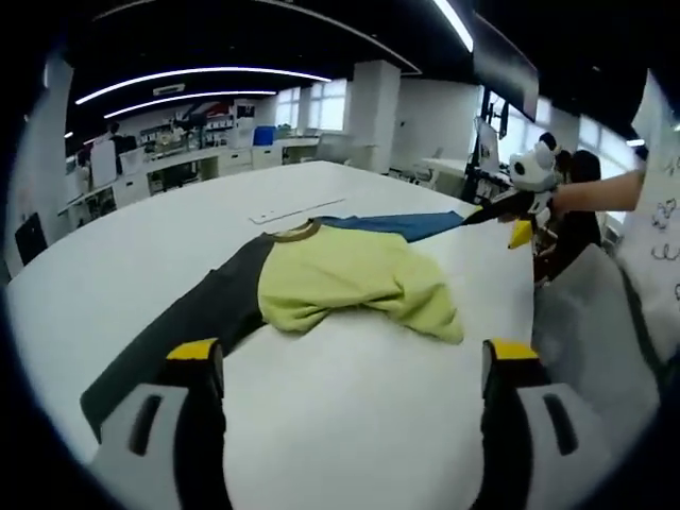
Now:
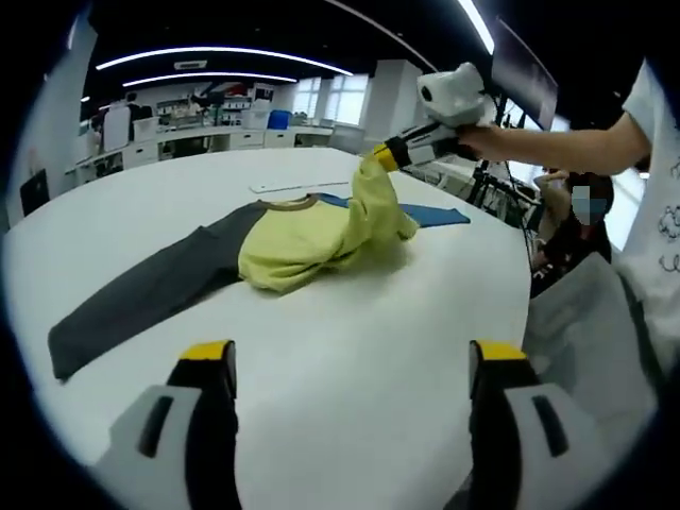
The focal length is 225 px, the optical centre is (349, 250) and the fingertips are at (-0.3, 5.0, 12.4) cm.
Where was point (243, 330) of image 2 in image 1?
[270, 372]
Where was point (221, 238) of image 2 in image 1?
[236, 280]
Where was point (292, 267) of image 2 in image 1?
[311, 303]
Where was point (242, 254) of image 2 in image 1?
[261, 295]
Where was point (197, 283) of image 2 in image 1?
[222, 332]
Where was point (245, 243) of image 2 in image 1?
[261, 283]
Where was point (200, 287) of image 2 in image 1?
[227, 336]
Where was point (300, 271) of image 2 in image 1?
[319, 307]
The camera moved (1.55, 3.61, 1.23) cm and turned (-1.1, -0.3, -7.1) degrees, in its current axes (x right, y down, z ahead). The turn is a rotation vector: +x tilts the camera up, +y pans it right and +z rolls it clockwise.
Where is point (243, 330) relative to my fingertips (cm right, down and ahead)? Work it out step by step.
Same point in image 1: (270, 372)
Lens distortion: too large to triangulate
Depth ≈ 18.9 cm
Right of the camera ≈ -10.2 cm
Down from the camera ≈ 7.7 cm
Offset = (right, down, depth) − fingertips = (-10.2, 7.7, 18.9) − (-0.3, 5.0, 12.4) = (-9.9, 2.7, 6.5) cm
Between the fingers? no
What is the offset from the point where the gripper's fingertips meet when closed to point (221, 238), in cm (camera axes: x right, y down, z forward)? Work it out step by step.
Same point in image 1: (236, 280)
Lens distortion: too large to triangulate
Depth ≈ 29.7 cm
Right of the camera ≈ -19.2 cm
Down from the camera ≈ -1.8 cm
Offset = (right, down, depth) − fingertips = (-19.2, -1.8, 29.7) − (-0.3, 5.0, 12.4) = (-18.9, -6.8, 17.3) cm
Between the fingers? no
